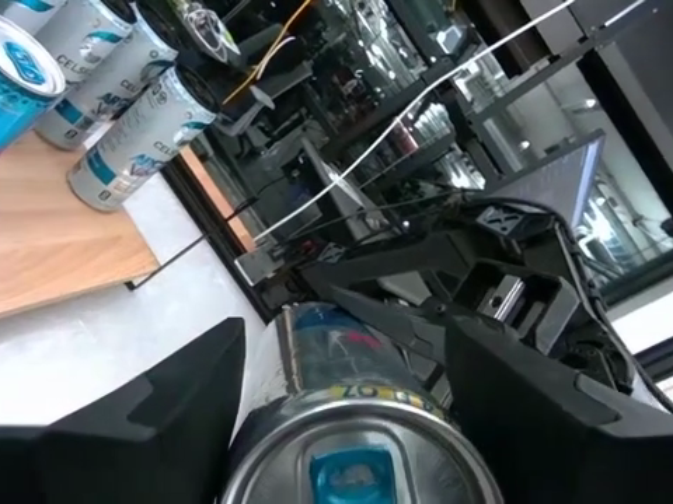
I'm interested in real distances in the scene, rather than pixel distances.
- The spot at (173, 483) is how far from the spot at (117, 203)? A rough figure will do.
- Approx. 42 centimetres
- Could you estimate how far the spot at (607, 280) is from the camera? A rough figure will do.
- Approx. 356 centimetres
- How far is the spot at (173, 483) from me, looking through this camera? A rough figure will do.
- Approx. 6 centimetres
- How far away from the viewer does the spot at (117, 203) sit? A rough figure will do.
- Approx. 43 centimetres
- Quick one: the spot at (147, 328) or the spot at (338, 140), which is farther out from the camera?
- The spot at (338, 140)
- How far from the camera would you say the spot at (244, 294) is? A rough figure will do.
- Approx. 70 centimetres
